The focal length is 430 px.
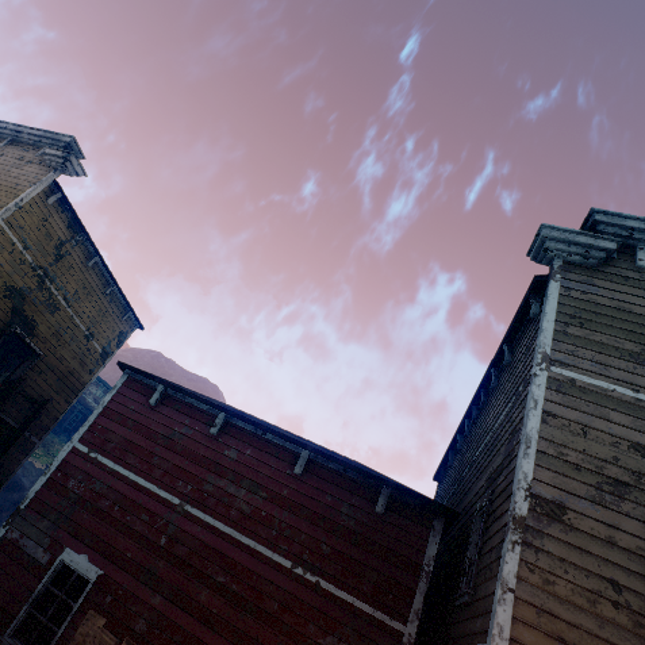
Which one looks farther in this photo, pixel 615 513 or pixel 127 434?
pixel 127 434

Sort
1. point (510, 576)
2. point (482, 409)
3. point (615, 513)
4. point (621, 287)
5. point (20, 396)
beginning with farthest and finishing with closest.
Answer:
point (20, 396), point (482, 409), point (621, 287), point (615, 513), point (510, 576)

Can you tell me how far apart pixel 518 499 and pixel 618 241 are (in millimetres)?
5389

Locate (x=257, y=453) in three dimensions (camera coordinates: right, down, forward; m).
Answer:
(-1.48, 2.86, 9.59)

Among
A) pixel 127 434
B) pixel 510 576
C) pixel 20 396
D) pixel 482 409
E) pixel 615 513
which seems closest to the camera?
pixel 510 576

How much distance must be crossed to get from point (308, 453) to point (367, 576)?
2.42 metres

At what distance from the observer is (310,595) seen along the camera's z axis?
318 inches

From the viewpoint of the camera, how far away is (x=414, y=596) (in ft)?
26.5

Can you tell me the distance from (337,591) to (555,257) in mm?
7455

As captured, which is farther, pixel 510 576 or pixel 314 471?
pixel 314 471

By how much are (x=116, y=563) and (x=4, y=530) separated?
2.63 m

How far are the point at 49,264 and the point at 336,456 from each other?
11.6 m

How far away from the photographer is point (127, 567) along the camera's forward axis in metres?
8.31

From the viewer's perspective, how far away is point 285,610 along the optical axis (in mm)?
7950

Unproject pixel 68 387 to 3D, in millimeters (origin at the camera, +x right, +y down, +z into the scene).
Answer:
(-10171, 2571, 16519)

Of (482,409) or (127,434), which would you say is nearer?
(127,434)

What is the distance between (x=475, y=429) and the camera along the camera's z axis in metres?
12.4

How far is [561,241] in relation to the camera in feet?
28.8

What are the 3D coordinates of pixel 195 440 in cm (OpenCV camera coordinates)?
(-294, 266, 978)

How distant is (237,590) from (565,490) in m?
5.80

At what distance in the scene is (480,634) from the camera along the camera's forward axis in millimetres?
5931

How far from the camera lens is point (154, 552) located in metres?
8.47

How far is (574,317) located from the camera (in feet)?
26.3
